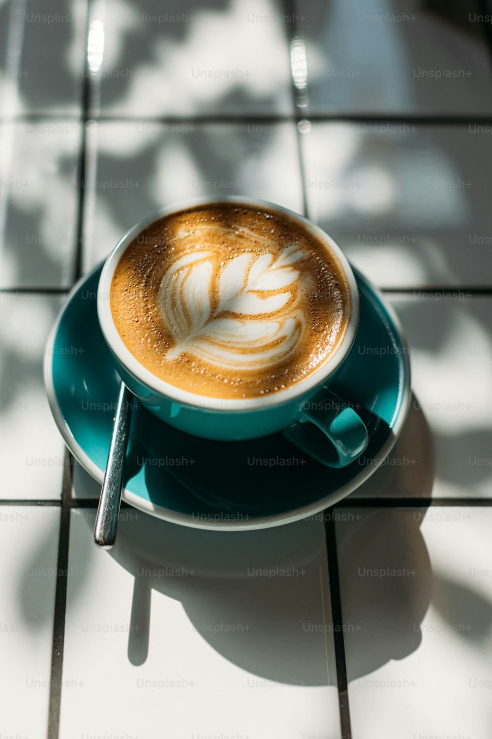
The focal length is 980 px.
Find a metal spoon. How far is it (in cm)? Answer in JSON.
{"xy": [114, 474], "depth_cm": 39.2}
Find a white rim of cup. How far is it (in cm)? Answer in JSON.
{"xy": [203, 399], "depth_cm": 37.5}
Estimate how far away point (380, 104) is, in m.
0.54
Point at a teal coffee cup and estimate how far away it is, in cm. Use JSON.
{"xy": [250, 414], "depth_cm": 37.5}
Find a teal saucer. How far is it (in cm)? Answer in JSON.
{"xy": [209, 463], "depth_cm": 40.6}
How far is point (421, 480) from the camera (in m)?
0.44
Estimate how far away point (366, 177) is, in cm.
51.8
